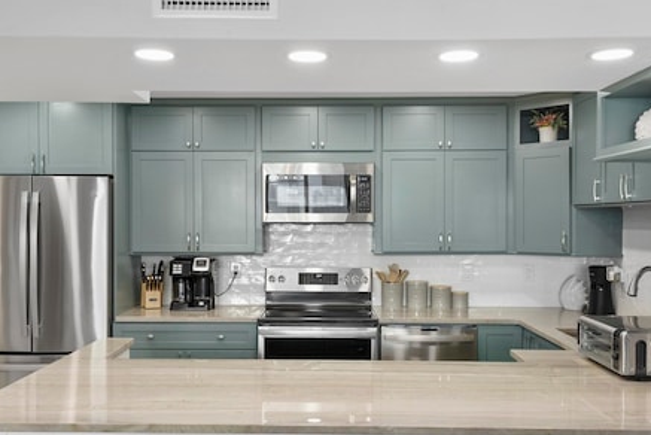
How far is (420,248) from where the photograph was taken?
4.36 metres

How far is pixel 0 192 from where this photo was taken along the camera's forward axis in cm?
394

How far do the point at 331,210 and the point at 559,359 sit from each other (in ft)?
6.55

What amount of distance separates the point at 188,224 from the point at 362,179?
1.21 m

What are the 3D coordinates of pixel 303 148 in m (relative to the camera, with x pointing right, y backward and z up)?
(-0.15, -4.35, 0.46)

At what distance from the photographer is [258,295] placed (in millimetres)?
4657

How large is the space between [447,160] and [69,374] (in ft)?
9.35

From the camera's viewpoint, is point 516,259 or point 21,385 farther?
point 516,259

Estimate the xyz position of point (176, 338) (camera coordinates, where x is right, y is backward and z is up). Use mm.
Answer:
(-937, -4006, -765)

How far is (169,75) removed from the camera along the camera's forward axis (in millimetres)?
2333

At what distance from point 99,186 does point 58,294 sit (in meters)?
0.70

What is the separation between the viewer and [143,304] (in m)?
4.35

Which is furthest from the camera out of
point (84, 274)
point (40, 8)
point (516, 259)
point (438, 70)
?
point (516, 259)

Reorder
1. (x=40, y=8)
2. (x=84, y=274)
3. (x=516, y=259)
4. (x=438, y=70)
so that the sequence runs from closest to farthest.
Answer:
1. (x=40, y=8)
2. (x=438, y=70)
3. (x=84, y=274)
4. (x=516, y=259)

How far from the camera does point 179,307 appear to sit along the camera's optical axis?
4.38 metres

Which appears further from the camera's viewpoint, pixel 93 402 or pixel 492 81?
pixel 492 81

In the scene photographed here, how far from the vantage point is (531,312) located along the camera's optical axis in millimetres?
4385

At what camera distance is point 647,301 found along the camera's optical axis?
12.9 ft

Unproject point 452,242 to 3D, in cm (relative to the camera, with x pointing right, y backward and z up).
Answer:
(86, -435, -17)

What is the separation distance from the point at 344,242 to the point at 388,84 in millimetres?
2330

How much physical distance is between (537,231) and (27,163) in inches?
129

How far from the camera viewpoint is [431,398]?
6.72 ft

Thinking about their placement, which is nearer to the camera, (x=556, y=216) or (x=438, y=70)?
(x=438, y=70)
